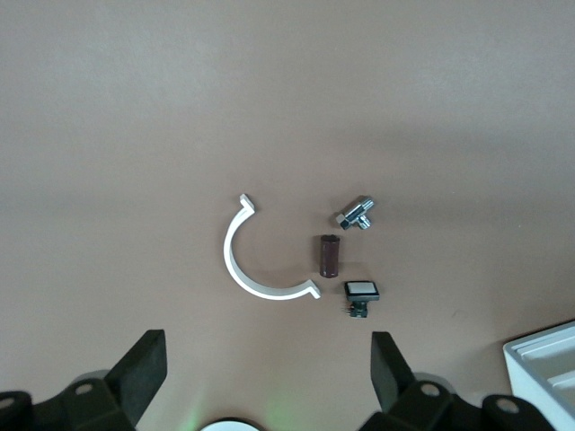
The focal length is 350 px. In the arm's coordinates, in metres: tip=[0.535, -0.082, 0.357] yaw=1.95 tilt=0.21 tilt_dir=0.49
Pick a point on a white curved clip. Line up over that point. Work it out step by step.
White curved clip: pixel (266, 292)
Going straight down, the gripper lands at: (276, 188)
Error right in the picture ≈ -0.023 m
Error up in the picture ≈ -0.168 m
Picture right, in the arm's axes = (cos(yaw), sin(yaw)) = (cos(1.95), sin(1.95)) = (-0.370, 0.929)
Picture up, in the arm's axes = (-sin(yaw), cos(yaw)) = (-0.929, -0.370)
Move = error right × picture right + error up × picture up = -0.023 × (-0.370, 0.929) + (-0.168) × (-0.929, -0.370) = (0.165, 0.041) m
Goal = tip + move = (0.535, -0.082) + (0.165, 0.041) = (0.700, -0.041) m
Distance to move = √(0.165² + 0.041²) = 0.170 m
Lined up before the move (within 0.02 m)? 0.170 ≥ 0.02, so no
